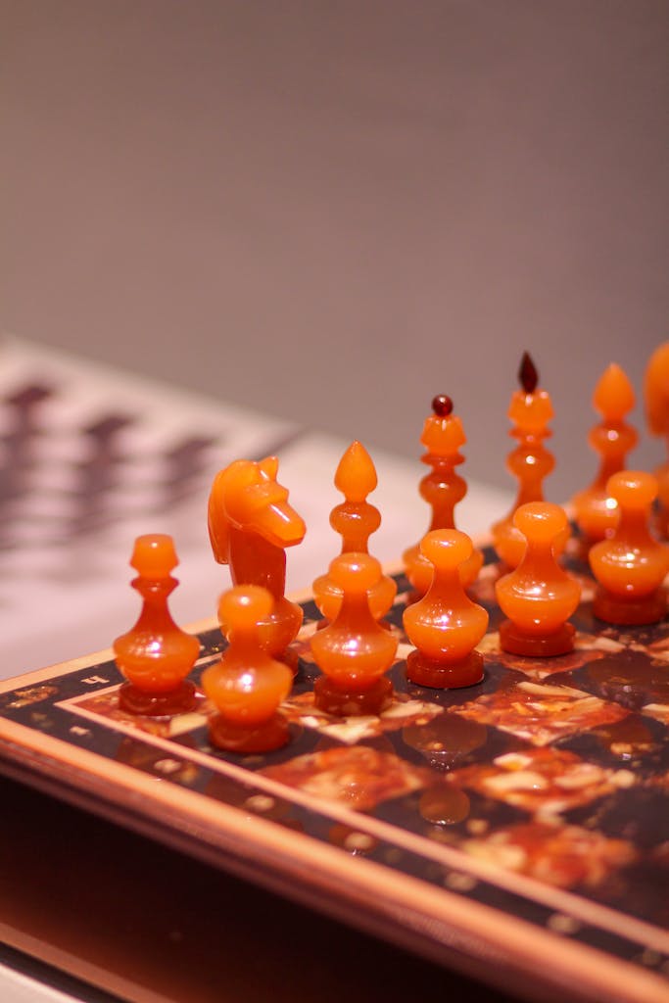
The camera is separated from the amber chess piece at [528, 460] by 668 millimetres.
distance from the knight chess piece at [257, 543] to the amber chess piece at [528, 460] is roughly 107 millimetres
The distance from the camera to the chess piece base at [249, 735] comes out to 562 millimetres.
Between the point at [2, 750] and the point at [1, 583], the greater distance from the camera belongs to the point at [1, 583].
